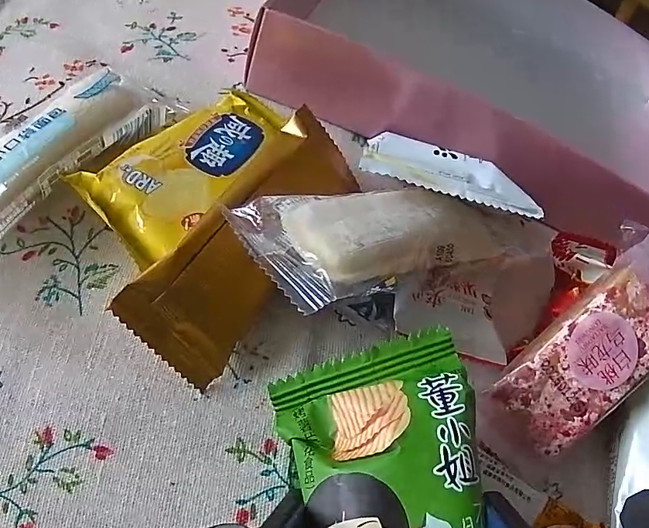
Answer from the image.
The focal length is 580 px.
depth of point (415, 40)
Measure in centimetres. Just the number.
31.2
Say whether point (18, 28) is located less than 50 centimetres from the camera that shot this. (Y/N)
Y
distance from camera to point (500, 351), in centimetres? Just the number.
20.2
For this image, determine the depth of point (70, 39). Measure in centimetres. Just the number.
24.6
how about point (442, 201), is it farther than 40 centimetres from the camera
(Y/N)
N
